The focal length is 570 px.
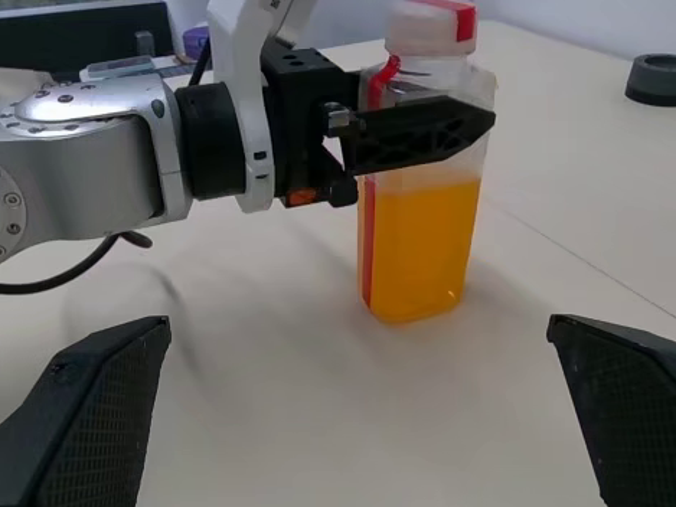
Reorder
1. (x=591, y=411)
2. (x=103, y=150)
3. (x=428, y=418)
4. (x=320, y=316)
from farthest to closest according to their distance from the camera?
1. (x=320, y=316)
2. (x=428, y=418)
3. (x=103, y=150)
4. (x=591, y=411)

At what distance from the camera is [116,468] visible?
72 mm

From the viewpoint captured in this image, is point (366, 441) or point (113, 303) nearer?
point (366, 441)

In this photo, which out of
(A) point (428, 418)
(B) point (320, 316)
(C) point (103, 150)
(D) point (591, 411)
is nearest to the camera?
(D) point (591, 411)

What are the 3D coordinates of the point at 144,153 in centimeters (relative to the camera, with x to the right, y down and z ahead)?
(-7.6, -4.0, 22.1)

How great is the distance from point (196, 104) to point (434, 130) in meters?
0.10

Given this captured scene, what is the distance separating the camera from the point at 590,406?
0.301 feet

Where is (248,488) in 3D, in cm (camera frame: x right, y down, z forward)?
(-3.6, 9.6, 22.4)

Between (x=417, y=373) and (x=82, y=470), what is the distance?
23.1 centimetres

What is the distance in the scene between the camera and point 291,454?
0.24 metres

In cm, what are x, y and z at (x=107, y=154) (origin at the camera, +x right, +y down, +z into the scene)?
(-8.7, -3.7, 21.1)

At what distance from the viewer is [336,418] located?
256 millimetres

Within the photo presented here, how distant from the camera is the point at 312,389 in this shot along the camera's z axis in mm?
270

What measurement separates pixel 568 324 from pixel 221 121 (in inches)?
6.63

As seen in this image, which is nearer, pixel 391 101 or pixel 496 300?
pixel 391 101

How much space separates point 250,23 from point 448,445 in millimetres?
190

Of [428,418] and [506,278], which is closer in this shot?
[428,418]

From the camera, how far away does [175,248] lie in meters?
0.37

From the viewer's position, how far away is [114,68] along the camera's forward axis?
242mm

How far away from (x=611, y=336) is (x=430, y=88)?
18.2 cm

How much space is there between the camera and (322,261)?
363 mm

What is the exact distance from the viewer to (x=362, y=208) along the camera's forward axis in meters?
0.29

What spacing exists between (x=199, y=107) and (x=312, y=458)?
154 mm
